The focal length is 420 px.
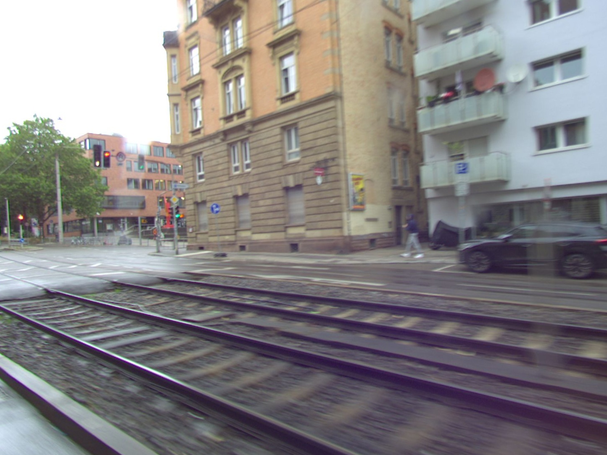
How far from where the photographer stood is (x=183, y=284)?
12.6m

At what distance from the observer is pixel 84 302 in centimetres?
945

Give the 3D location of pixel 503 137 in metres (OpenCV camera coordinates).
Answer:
(9.05, -3.94, 19.13)

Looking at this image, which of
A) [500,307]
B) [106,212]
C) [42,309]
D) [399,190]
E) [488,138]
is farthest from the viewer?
[106,212]

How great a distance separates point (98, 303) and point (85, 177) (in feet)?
188

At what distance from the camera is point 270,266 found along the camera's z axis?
19.8 metres

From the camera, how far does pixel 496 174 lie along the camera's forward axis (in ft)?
59.8

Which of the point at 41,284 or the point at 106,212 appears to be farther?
the point at 106,212

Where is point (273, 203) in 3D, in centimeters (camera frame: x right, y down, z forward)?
(-175, -137, 2411)

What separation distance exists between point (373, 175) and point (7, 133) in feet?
180

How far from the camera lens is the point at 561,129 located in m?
17.9

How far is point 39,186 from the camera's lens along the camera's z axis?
55.6m

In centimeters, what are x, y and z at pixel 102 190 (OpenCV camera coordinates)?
(-3085, -547, 6377)

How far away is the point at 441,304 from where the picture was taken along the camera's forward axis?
8108 millimetres

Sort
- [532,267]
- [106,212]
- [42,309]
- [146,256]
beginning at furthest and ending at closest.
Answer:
[106,212]
[146,256]
[532,267]
[42,309]

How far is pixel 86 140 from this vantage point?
239 ft

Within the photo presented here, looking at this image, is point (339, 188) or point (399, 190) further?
point (399, 190)

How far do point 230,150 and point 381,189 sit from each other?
10.1 m

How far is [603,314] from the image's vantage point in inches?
256

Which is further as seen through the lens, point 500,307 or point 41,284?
point 41,284

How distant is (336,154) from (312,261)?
531 centimetres

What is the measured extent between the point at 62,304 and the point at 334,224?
1350 cm

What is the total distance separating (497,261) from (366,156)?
10905 millimetres
